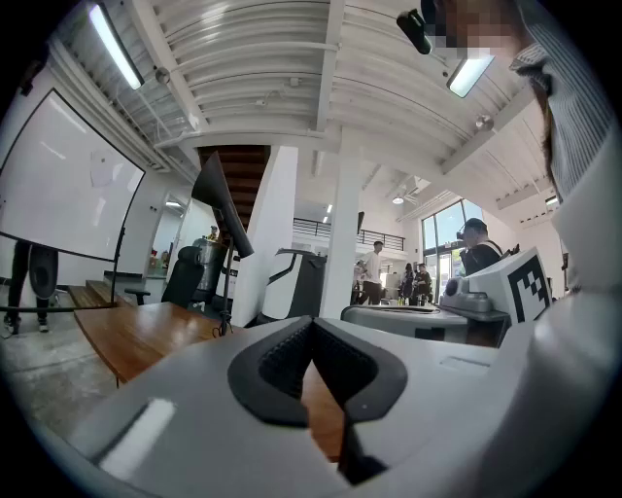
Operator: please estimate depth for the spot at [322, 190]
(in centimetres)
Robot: 620.8 centimetres.
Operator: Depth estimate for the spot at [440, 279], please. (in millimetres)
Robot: 5504 millimetres.
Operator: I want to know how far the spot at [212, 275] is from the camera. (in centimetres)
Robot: 232.0 centimetres.
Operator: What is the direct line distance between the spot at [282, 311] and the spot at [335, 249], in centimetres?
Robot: 94.1 centimetres.
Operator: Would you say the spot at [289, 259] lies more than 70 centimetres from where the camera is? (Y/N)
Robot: Y.
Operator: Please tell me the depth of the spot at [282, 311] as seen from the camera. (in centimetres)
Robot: 156.6 centimetres.
